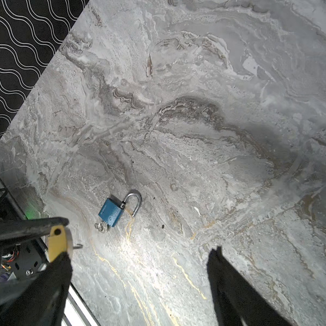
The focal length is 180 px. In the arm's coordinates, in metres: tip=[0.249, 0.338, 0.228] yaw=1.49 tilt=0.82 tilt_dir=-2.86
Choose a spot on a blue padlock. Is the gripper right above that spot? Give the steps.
Blue padlock: at (111, 211)
Spot straight below the gripper: (186, 231)
Gap right in the image ≈ -0.128 m
Gap up in the image ≈ 0.031 m
Image right, in the arm's axes = (cos(yaw), sin(yaw)) = (cos(1.49), sin(1.49)) = (0.081, 0.997)
Image up, in the arm's axes = (-sin(yaw), cos(yaw)) = (-0.997, 0.081)
Move = gap right × image right + gap up × image up = -0.128 × (0.081, 0.997) + 0.031 × (-0.997, 0.081) = (-0.041, -0.125) m
Target = tip + move = (0.249, 0.338) + (-0.041, -0.125) = (0.208, 0.213) m
Distance to move = √((-0.041)² + (-0.125)²) = 0.132 m
Lined up (within 0.02 m)? 0.132 ≥ 0.02, so no
